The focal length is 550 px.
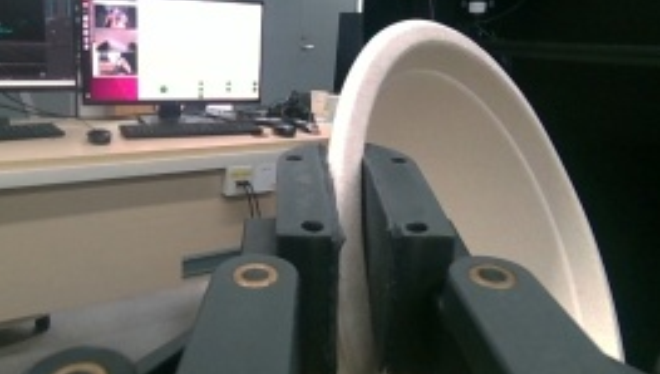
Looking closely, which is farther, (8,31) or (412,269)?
(8,31)

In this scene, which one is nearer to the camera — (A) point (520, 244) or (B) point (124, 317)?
(A) point (520, 244)

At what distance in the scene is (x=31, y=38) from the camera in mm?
1476

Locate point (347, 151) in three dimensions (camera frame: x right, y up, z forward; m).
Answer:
(0.003, 0.007, 0.114)

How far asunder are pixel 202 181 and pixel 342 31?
3.608ft

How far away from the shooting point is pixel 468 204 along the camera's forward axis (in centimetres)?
21.8

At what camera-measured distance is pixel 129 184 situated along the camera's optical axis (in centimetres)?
138.1

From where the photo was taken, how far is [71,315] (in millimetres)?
1967

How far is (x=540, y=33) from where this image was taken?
1.321 metres

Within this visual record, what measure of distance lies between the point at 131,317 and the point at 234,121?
85.2 cm

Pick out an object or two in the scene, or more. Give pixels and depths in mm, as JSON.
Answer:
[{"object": "wooden desk", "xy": [6, 224], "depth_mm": 1241}, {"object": "bowl", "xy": [483, 187], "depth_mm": 220}]

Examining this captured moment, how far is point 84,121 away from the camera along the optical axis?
1.644m

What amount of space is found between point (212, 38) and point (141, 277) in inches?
31.79

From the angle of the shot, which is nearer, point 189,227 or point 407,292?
point 407,292

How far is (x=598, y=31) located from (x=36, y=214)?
1.359 m

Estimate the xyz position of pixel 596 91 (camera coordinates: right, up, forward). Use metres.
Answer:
(0.579, 0.210, 1.228)

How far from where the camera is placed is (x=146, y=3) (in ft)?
5.315

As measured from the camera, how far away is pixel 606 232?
1267 millimetres
